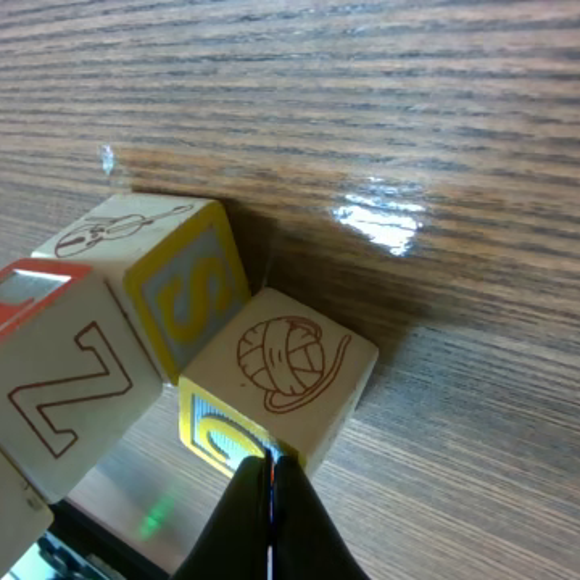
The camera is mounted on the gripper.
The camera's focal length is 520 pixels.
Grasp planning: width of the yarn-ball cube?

I'd put it at 31 mm.

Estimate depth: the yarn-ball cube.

About 101 mm.

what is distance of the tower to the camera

Close to 86 mm.

